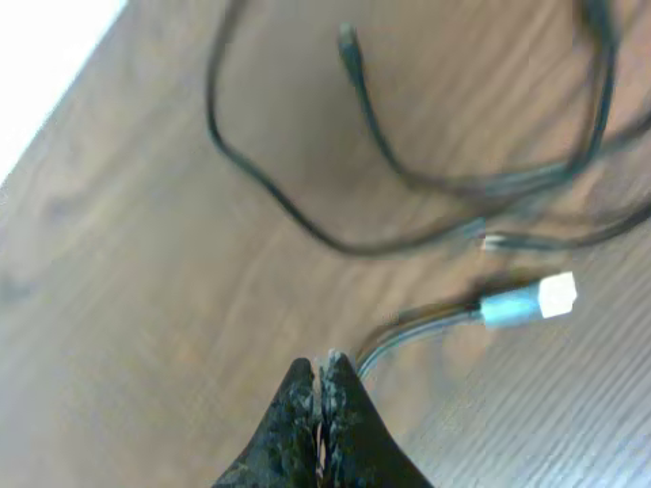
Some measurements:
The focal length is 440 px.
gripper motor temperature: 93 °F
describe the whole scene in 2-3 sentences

Several dark cable sections curve across a brown surface with a wood-like grain, and one ends in a connector with a bluish body and a pale tip. A pair of dark gripper tips pokes in at the bottom, and the top left corner is bright white. The image is quite blurry.

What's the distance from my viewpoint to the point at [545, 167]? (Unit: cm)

21.9 centimeters

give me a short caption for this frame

Gripper above loose cables

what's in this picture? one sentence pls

A blurry close-up of dark cables lying on a brown wood-look surface, with dark gripper tips at the bottom edge.

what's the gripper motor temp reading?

93 °F

